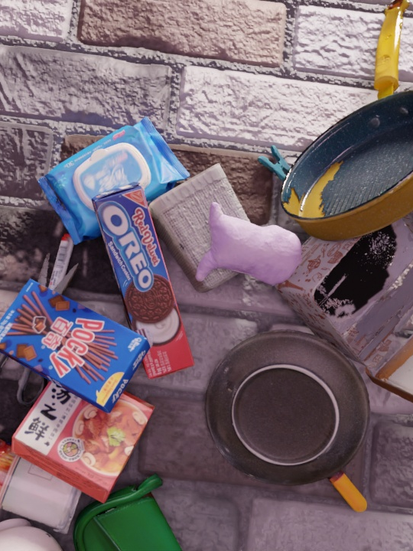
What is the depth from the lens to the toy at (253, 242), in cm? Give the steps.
Edges: (200, 260), (301, 260)
Real size across the view ~ 10.5 cm
Size in pixels = 301 - 200 = 101 px
Focal length ~ 700 px
Distance from the camera = focal length * real size / size in pixels = 700 * 10.5 / 101 = 72.8 cm
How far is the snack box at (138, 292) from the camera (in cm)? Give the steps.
Edges: (114, 189), (169, 374)
Real size across the view ~ 21.1 cm
Size in pixels = sqrt((169 - 114)**2 + (374 - 189)**2) = 193 px
Distance from the camera = focal length * real size / size in pixels = 700 * 21.1 / 193 = 76.5 cm
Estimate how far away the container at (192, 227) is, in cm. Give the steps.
Edges: (180, 183), (232, 277)
Real size across the view ~ 12.0 cm
Size in pixels = sqrt((232 - 180)**2 + (277 - 183)**2) = 107 px
Distance from the camera = focal length * real size / size in pixels = 700 * 12.0 / 107 = 78.5 cm
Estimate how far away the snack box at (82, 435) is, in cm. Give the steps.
Edges: (34, 401), (130, 455)
Real size across the view ~ 11.6 cm
Size in pixels = sqrt((130 - 34)**2 + (455 - 401)**2) = 110 px
Distance from the camera = focal length * real size / size in pixels = 700 * 11.6 / 110 = 73.8 cm
